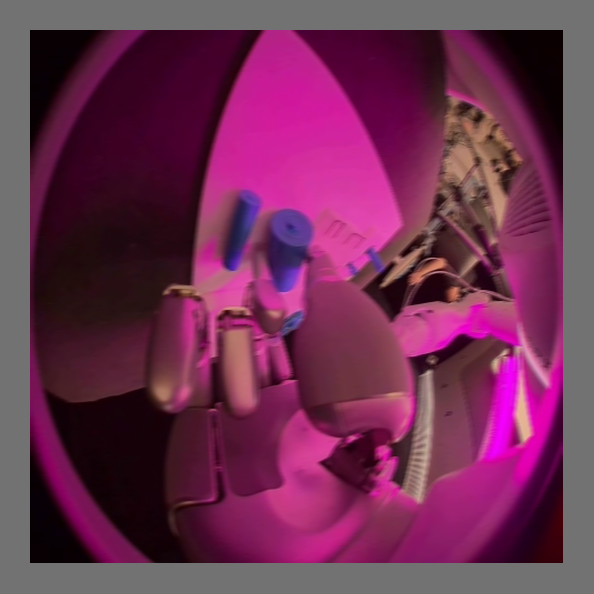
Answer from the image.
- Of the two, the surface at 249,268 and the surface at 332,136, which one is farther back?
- the surface at 249,268
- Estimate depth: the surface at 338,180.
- 11.3cm
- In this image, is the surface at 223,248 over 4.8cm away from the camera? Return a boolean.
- true
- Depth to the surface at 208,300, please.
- 14.4cm
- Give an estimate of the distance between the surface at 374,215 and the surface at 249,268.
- 18.8cm
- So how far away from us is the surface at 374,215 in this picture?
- 19.2cm
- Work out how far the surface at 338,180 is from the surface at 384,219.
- 16.3cm
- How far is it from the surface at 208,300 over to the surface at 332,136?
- 16.2cm
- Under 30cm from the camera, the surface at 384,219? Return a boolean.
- true
